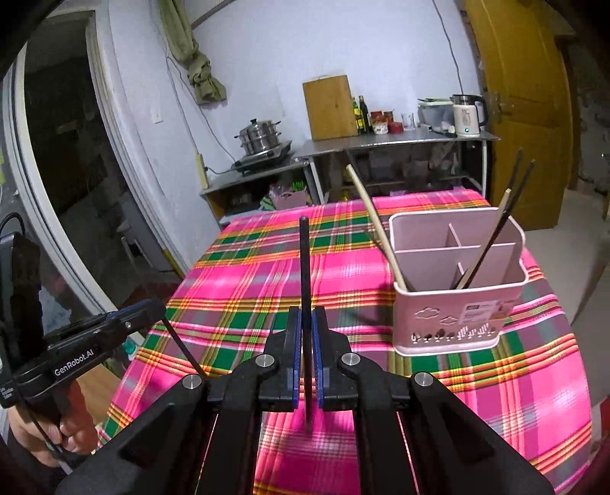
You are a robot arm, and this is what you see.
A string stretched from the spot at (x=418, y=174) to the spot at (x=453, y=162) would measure 285 millimeters.
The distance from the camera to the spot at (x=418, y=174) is 1372 millimeters.
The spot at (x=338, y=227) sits 534 millimeters from the camera.
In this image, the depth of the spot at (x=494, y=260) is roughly 193 millimeters.
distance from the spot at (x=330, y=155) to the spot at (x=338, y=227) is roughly 1077 millimeters
